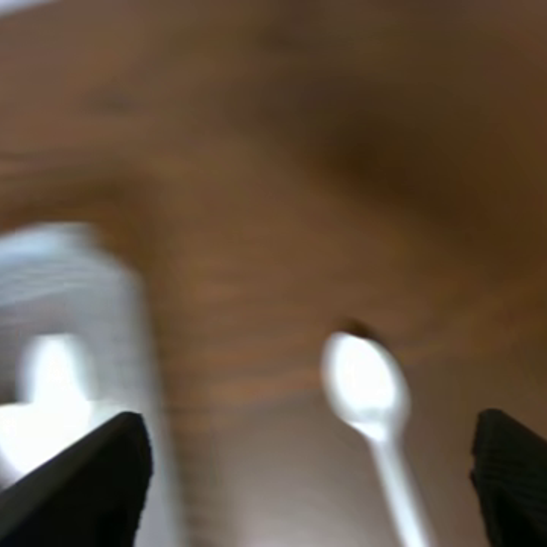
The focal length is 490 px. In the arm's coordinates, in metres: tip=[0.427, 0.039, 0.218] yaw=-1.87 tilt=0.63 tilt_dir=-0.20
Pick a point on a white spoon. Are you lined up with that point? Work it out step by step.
White spoon: pixel (365, 386)
Going straight down, the gripper lands at: (329, 393)
Offset right in the image ≈ 0.024 m
Offset up in the image ≈ 0.004 m
Image right, in the arm's axes = (cos(yaw), sin(yaw)) = (cos(-1.87), sin(-1.87)) = (-0.295, -0.956)
Image up, in the arm's axes = (-sin(yaw), cos(yaw)) = (0.956, -0.295)
Move = offset right × image right + offset up × image up = 0.024 × (-0.295, -0.956) + 0.004 × (0.956, -0.295) = (-0.003, -0.024) m
Target = tip + move = (0.427, 0.039) + (-0.003, -0.024) = (0.424, 0.015) m
Length of the move = √((-0.003)² + (-0.024)²) = 0.024 m
Lined up (within 0.02 m)? 0.024 ≥ 0.02, so no
